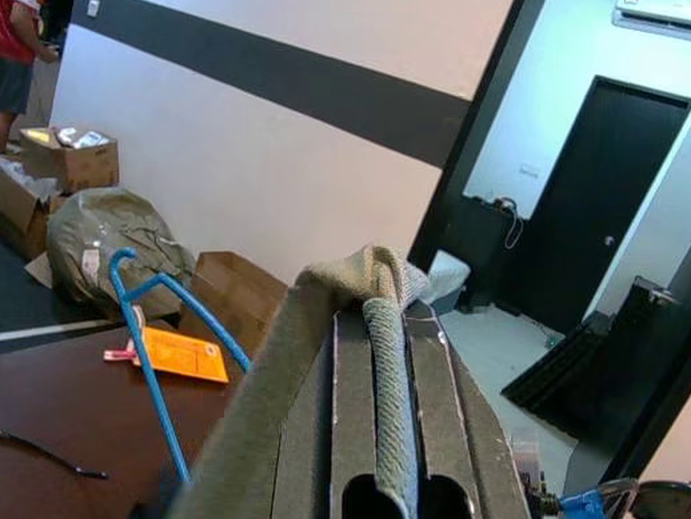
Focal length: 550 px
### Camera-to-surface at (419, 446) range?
About 0.073 m.

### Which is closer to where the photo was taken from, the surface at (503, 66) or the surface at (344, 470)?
The surface at (344, 470).

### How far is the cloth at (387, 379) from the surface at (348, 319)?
About 0.018 m.

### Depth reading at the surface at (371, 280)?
About 0.102 m.

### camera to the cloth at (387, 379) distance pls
About 0.079 m.

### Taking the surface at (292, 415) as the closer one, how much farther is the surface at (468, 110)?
About 1.417 m.

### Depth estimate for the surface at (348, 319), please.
About 0.095 m.

